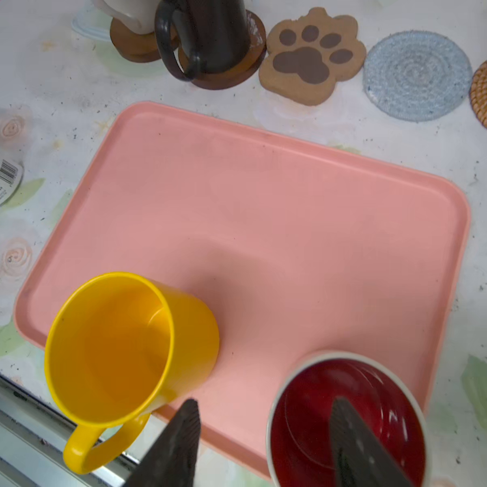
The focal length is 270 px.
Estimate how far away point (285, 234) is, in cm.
26.1
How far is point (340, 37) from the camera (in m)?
0.31
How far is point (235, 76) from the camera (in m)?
0.31
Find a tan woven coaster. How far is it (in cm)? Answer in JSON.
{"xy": [484, 78], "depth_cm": 27.3}
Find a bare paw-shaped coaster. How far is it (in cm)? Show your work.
Pixel: (317, 51)
Opposite edges: (267, 42), (359, 69)
Size in the image = √((359 - 267)² + (69 - 42)²) = 96 px
True size ≈ 11.3 cm
Depth = focal length · true size / size in the image = 270 · 11.3 / 96 = 31.8 cm
